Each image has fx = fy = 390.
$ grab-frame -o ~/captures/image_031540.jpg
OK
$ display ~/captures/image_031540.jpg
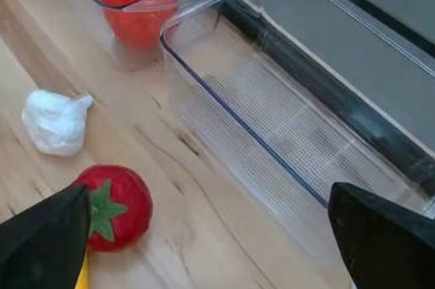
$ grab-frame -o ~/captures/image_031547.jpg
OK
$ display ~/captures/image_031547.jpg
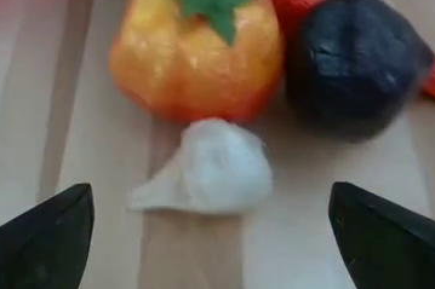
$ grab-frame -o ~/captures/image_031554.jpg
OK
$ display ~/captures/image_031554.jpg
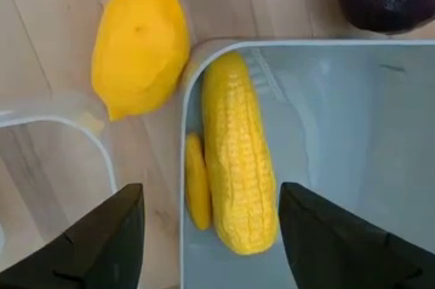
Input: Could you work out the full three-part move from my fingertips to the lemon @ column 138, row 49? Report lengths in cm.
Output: 2.7 cm left / 3.0 cm up / 8.5 cm forward
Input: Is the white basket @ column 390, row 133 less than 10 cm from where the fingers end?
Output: No
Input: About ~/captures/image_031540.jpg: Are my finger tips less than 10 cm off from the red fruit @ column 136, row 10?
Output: No
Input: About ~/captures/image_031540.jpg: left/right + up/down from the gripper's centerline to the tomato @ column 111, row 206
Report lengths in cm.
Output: 5.4 cm left / 8.7 cm down
